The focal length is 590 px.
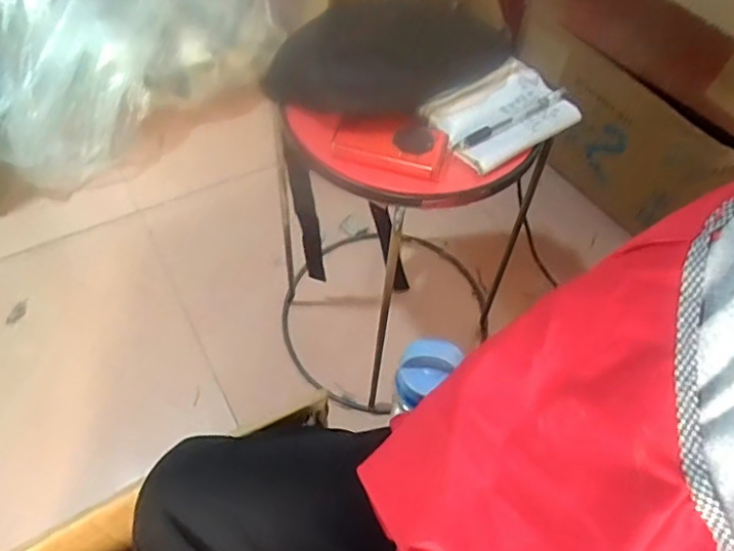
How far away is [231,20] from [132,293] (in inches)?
27.25

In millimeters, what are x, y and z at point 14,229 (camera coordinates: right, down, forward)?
(-661, -86, 1149)

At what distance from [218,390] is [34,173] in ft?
1.826

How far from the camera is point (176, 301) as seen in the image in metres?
1.056

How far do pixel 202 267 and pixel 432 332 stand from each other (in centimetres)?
43.6

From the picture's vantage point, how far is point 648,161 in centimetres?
107.5

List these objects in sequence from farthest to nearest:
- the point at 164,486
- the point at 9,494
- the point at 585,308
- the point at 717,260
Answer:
the point at 9,494
the point at 164,486
the point at 585,308
the point at 717,260

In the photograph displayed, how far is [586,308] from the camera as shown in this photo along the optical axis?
0.293m

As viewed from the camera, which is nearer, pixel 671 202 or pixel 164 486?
pixel 164 486

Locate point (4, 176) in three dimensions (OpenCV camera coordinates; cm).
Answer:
(-72.0, -19.7, 121.8)

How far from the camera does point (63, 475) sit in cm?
91.5

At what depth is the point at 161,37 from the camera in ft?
4.042

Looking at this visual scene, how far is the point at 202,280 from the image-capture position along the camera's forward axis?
3.543 feet

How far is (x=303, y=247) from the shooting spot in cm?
93.2

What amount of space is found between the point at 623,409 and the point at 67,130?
46.26 inches

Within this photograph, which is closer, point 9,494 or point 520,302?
point 9,494

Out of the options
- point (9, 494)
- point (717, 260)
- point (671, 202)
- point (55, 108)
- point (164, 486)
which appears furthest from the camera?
point (55, 108)

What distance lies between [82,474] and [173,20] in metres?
0.883

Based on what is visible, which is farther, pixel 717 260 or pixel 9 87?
pixel 9 87

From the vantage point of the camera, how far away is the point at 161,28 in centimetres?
122.7

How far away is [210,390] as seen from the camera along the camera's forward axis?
968 millimetres

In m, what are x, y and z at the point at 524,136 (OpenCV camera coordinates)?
(0.164, -0.144, 0.604)

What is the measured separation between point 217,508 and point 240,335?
538mm
